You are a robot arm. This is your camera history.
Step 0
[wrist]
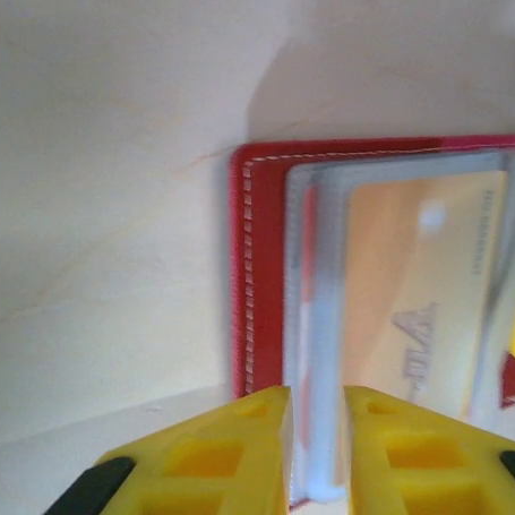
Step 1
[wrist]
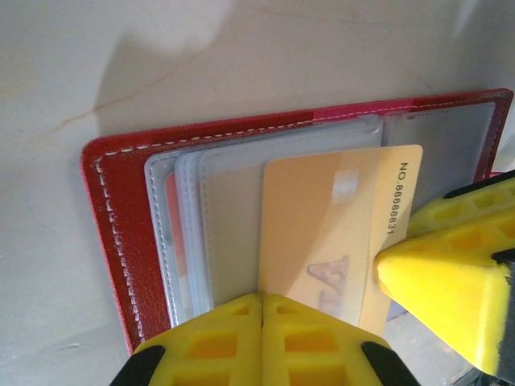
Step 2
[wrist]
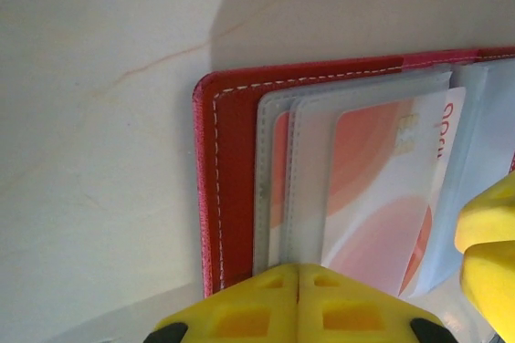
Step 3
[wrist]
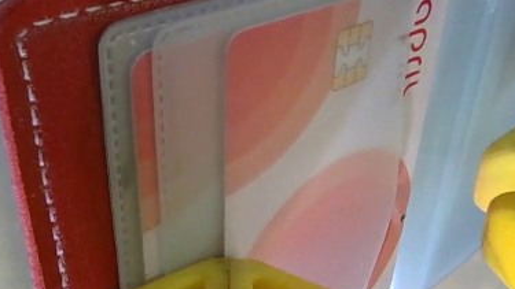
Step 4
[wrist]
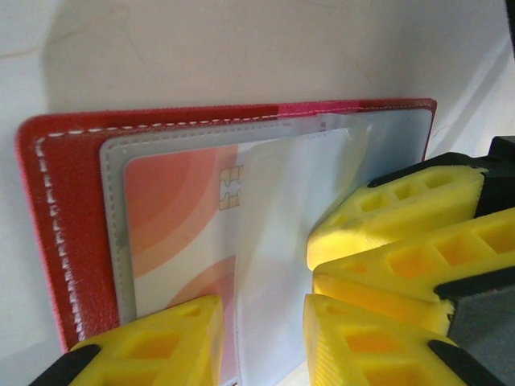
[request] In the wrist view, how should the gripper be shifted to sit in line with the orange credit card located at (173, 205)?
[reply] 0.8 in to the left and 1.4 in up.
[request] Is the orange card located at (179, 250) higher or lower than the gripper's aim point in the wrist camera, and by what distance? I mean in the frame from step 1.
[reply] 0.9 in up.
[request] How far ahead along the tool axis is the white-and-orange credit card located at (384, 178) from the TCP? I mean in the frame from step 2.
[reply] ~0.8 in.
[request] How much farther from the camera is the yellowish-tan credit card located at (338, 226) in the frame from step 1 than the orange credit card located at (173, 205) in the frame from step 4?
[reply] 1.0 in.
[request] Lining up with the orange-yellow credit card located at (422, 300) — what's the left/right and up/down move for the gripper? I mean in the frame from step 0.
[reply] 1.1 in to the right and 0.2 in up.
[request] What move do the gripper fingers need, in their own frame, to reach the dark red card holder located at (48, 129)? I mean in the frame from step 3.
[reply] 0.9 in to the left, 1.5 in up and 0.5 in back.
